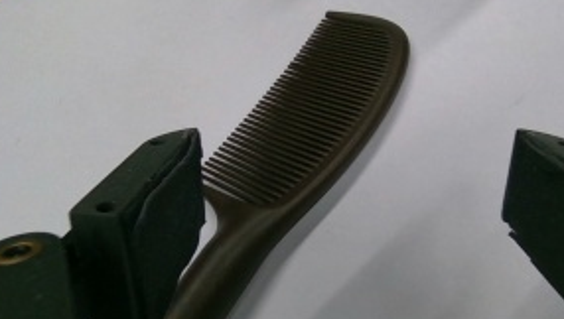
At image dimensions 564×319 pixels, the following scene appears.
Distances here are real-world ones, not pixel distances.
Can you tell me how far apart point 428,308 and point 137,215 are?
0.09 m

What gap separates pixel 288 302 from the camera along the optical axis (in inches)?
5.31

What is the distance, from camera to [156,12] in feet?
0.79

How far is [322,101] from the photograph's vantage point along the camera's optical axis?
17.0 cm

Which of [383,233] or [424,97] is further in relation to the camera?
[424,97]

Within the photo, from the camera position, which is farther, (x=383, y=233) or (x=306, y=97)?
(x=306, y=97)

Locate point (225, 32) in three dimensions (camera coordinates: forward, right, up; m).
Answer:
(0.212, -0.027, 0.062)

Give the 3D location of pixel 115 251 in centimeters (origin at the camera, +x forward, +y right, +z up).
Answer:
(7.2, -2.7, -1.5)

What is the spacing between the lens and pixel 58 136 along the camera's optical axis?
209 millimetres

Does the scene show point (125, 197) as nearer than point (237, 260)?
Yes

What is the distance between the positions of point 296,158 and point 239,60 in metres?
0.07

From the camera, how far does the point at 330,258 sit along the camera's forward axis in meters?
0.14

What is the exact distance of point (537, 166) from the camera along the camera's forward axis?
8.4 centimetres

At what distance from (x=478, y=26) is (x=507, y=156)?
63 mm

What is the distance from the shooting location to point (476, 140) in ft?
0.47

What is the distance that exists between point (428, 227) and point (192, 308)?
7.8 centimetres

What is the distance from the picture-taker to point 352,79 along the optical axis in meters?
0.17

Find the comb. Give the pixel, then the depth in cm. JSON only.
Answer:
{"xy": [322, 107], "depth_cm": 16.8}
